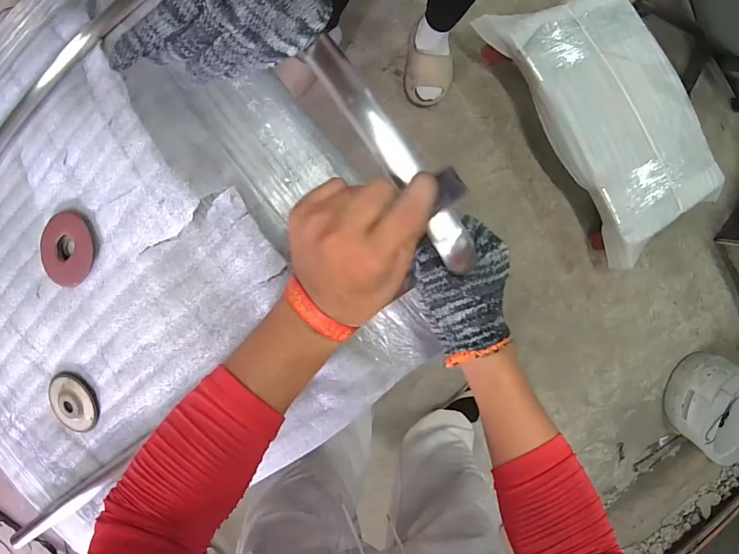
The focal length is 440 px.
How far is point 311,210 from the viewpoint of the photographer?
28.3 cm

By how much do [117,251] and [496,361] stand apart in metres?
0.379

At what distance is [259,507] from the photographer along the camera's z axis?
2.090ft

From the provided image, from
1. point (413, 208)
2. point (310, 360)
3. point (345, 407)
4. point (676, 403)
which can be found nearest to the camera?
point (413, 208)

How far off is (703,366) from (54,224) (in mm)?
1618

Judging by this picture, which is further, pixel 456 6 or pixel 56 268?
pixel 456 6

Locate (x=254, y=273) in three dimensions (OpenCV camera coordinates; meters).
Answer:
(-0.105, -0.004, 0.391)

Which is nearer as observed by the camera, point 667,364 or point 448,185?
point 448,185

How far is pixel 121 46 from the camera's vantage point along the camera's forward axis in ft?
0.697

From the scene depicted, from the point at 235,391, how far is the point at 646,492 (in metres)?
1.609

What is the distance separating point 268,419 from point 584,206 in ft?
3.541

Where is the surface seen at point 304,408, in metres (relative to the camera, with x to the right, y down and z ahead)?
(-0.066, 0.133, 0.422)

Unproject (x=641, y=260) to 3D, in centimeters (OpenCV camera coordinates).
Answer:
(83.8, -7.1, 115.1)

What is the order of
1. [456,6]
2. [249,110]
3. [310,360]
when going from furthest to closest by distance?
[456,6] > [249,110] > [310,360]

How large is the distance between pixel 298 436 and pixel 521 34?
0.997 metres

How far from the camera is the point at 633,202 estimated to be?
94.7 cm

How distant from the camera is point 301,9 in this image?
0.242 m

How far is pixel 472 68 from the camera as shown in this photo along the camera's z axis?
1078 millimetres

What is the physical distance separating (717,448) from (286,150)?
5.511 feet

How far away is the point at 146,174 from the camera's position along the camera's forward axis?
35.7 centimetres

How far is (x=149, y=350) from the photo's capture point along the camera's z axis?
404 mm

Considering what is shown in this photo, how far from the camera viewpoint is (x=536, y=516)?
28.6 cm
